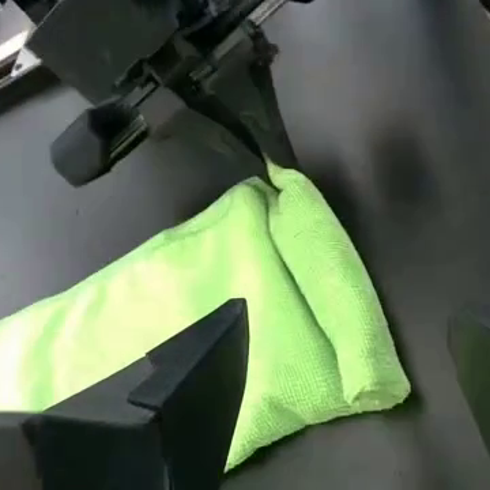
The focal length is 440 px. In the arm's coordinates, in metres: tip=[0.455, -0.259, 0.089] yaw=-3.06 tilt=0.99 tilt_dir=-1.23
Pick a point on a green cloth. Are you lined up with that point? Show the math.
Green cloth: pixel (264, 251)
Spot straight below the gripper: (416, 412)
Gap right in the picture ≈ -0.069 m
Gap up in the picture ≈ 0.091 m
Picture right, in the arm's axes = (cos(yaw), sin(yaw)) = (cos(-3.06), sin(-3.06)) = (-0.997, -0.082)
Picture up, in the arm's axes = (-sin(yaw), cos(yaw)) = (0.082, -0.997)
Move = gap right × picture right + gap up × picture up = -0.069 × (-0.997, -0.082) + 0.091 × (0.082, -0.997) = (0.076, -0.085) m
New position = tip + move = (0.455, -0.259) + (0.076, -0.085) = (0.531, -0.344) m
Length of the move = √(0.076² + (-0.085)²) = 0.114 m
Lined up (within 0.02 m)? 0.114 ≥ 0.02, so no
